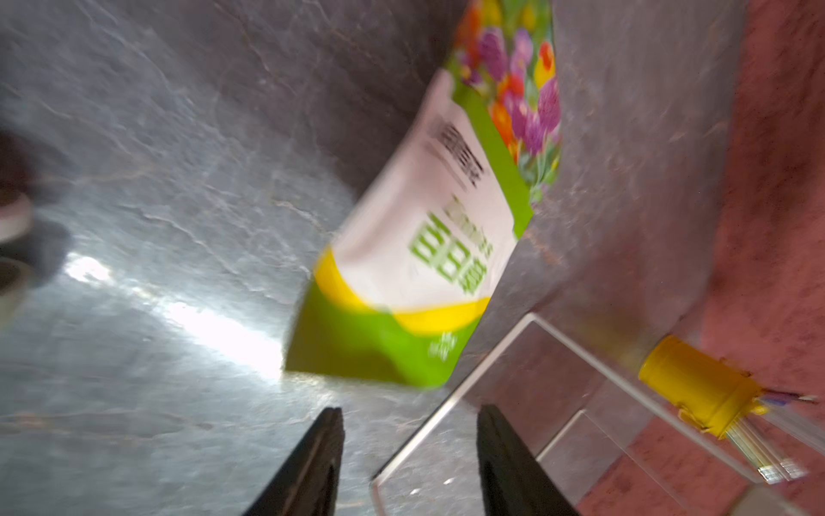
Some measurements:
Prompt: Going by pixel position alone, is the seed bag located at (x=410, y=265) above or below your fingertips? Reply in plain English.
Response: The seed bag located at (x=410, y=265) appears above the fingertips in the image.

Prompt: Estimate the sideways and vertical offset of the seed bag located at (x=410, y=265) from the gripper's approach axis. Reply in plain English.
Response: To center the seed bag located at (x=410, y=265) on the tool axis, the gripper moves 0.1cm right and 3.4cm up.

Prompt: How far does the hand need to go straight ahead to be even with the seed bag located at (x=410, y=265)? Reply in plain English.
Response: The forward distance from the fingertips along the approach axis to the seed bag located at (x=410, y=265) is 3.6cm.

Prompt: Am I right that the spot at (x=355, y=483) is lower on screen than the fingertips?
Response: Yes.

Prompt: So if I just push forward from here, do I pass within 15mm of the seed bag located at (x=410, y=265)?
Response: no

